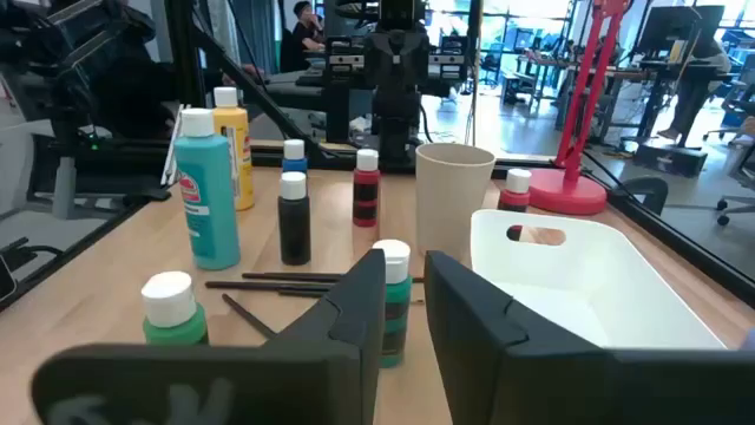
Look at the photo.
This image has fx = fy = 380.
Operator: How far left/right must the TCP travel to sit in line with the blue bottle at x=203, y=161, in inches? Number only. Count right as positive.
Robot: -6.6
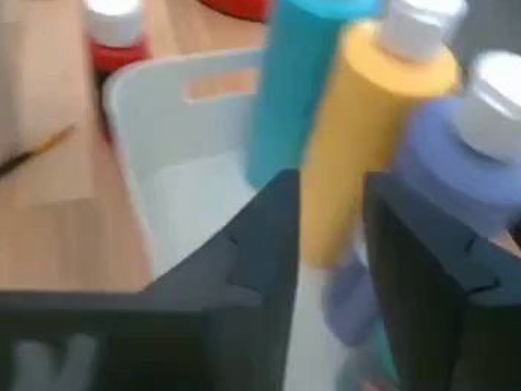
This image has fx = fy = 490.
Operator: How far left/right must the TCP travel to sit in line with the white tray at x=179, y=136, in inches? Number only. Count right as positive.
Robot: -3.1
